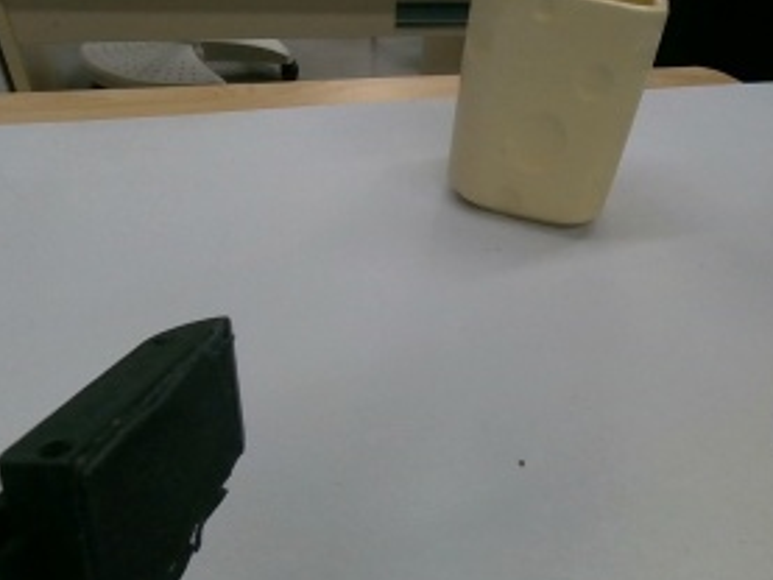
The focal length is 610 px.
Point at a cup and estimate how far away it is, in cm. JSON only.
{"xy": [562, 23], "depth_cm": 24.4}
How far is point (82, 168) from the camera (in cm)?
29.8
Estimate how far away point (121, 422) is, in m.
0.062
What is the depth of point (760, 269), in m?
0.306
